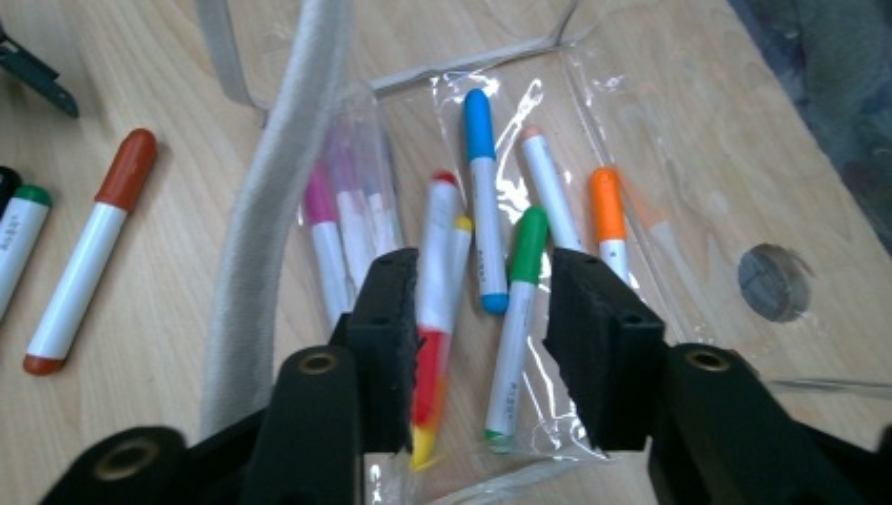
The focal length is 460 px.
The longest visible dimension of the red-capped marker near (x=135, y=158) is 13.4 centimetres.
